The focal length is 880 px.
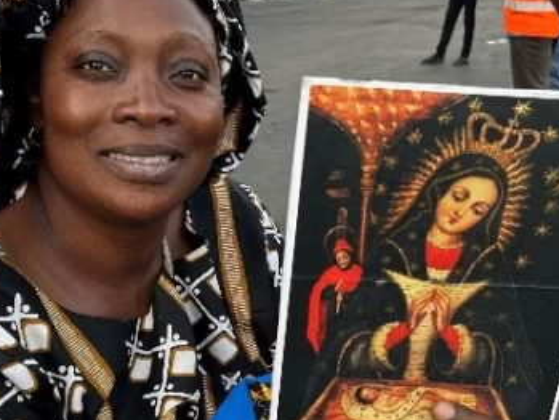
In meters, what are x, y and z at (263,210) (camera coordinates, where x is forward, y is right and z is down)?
(1.65, -0.03, 0.00)

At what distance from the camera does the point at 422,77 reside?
30.5 feet

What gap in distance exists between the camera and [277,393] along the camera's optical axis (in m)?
1.00

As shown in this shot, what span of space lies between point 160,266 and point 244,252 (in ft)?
0.72

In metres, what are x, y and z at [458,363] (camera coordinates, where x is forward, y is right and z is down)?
(1.01, 0.21, 0.18)

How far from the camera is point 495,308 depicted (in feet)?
3.30

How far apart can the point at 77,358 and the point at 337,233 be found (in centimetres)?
44

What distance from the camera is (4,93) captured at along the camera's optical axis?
4.00ft

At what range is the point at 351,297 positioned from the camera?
3.24ft

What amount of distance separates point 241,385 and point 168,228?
1.09 feet

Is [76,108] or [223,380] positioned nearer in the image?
[76,108]

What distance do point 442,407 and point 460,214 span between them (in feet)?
0.73

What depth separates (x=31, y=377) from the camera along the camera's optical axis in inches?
43.3

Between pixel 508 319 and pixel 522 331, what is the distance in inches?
1.0

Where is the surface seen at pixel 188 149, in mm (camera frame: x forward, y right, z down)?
(1205, -124, -81)

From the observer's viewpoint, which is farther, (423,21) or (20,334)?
(423,21)

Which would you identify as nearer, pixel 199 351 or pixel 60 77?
pixel 60 77

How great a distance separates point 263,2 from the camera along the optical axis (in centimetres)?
2622

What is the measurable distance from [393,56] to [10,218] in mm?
10068

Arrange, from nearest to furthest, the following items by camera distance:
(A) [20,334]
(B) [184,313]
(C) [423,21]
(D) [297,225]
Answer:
(D) [297,225] < (A) [20,334] < (B) [184,313] < (C) [423,21]

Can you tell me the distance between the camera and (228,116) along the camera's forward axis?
4.79 ft

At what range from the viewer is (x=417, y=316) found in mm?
995

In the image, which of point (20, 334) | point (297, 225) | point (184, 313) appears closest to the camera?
point (297, 225)
